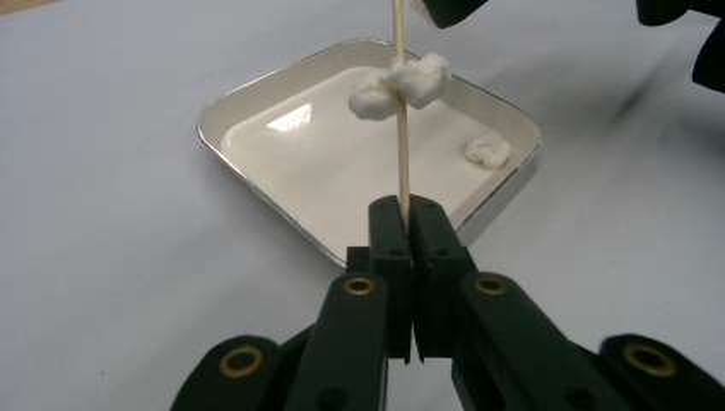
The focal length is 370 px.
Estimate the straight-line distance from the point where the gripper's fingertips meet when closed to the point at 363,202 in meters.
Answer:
0.078

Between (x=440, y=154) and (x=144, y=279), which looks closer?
(x=144, y=279)

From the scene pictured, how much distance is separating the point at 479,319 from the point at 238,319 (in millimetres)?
116

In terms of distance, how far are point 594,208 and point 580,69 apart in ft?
0.501

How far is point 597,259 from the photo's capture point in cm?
17.8

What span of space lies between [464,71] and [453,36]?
5.5 cm

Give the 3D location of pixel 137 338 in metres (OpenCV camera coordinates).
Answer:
(-0.087, 0.051, 0.142)

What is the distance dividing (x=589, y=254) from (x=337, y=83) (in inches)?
7.26

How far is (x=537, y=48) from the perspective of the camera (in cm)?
31.2

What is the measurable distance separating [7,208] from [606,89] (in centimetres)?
37.7

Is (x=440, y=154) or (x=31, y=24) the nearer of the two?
(x=440, y=154)

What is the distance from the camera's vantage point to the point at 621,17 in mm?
363

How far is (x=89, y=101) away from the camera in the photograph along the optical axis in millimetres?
232

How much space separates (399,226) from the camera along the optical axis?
0.088m

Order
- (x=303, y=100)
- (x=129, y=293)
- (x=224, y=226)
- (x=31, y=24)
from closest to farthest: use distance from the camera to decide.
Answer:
(x=129, y=293), (x=224, y=226), (x=303, y=100), (x=31, y=24)

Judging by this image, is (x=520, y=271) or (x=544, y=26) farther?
(x=544, y=26)

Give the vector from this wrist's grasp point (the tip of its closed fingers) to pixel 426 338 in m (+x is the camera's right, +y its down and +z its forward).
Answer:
(0.003, 0.020, -0.038)

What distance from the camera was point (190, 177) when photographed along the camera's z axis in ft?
0.645

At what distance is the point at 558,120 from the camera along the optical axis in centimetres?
24.8

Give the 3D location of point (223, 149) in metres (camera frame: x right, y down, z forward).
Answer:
(-0.079, -0.031, 0.208)

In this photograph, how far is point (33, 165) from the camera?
19.6cm

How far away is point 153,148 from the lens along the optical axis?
209 millimetres

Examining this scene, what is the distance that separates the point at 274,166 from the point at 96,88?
0.144m

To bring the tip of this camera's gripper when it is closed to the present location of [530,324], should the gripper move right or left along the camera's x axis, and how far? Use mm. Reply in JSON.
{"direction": "right", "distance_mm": 17}

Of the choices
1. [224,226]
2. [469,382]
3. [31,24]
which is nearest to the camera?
[469,382]

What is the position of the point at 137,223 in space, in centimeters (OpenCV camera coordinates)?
(-10.7, 0.8, 17.6)

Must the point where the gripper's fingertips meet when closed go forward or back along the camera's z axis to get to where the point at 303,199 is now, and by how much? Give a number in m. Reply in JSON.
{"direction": "forward", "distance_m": 0.076}
